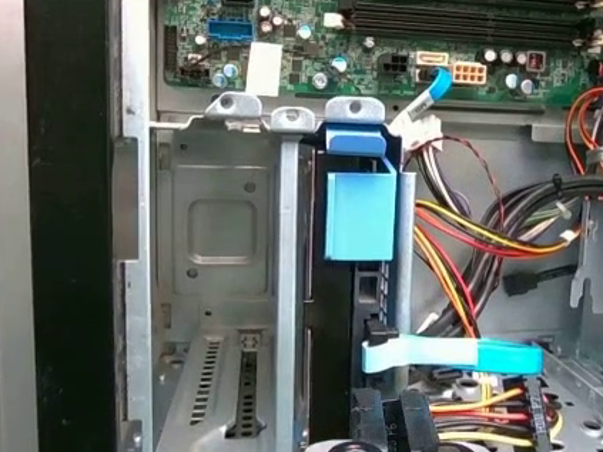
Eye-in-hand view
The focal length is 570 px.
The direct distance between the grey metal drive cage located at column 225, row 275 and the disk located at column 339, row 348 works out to 15.9 centimeters.
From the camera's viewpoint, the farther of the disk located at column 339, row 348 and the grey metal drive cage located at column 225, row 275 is the grey metal drive cage.
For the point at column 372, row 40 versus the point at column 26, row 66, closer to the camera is the point at column 26, row 66.
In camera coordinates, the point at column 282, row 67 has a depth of 29.6 centimeters.
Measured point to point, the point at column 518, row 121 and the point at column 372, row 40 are 10.3 centimeters apart.
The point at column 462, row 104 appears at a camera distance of 31.4 centimeters.
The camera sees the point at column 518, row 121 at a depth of 32.0 centimeters.
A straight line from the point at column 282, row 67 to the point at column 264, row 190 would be 6.9 centimeters long.
